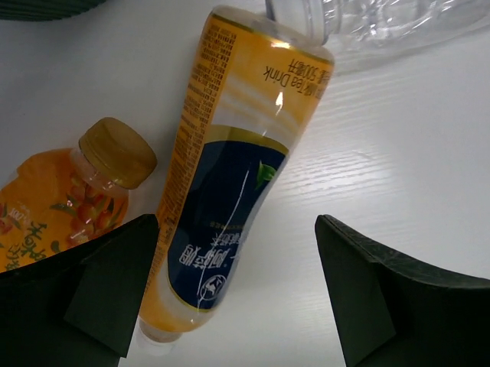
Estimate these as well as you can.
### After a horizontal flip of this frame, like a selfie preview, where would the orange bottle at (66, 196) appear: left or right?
right

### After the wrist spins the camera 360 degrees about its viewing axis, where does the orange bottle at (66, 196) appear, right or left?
left

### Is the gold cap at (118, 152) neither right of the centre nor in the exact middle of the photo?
yes

